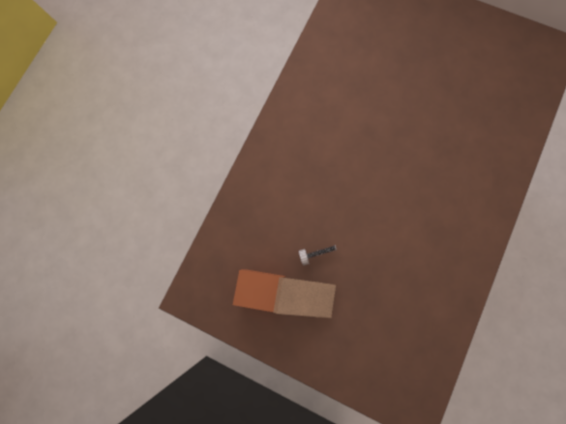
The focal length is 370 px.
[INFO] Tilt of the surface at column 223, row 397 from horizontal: 90°
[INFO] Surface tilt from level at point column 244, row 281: 0°
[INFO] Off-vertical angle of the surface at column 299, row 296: 55°
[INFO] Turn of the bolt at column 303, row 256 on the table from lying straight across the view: 16°
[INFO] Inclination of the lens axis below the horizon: 80°
